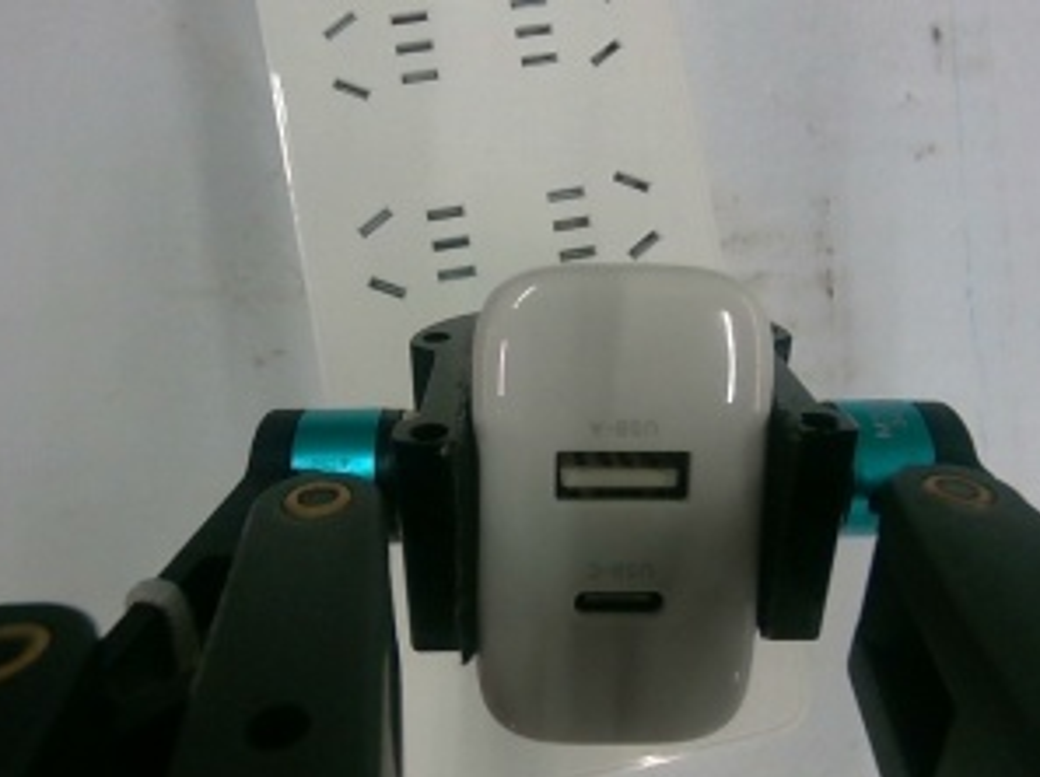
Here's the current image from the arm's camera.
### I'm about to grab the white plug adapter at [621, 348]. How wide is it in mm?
33

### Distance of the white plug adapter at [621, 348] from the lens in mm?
90

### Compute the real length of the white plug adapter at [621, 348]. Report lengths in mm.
60

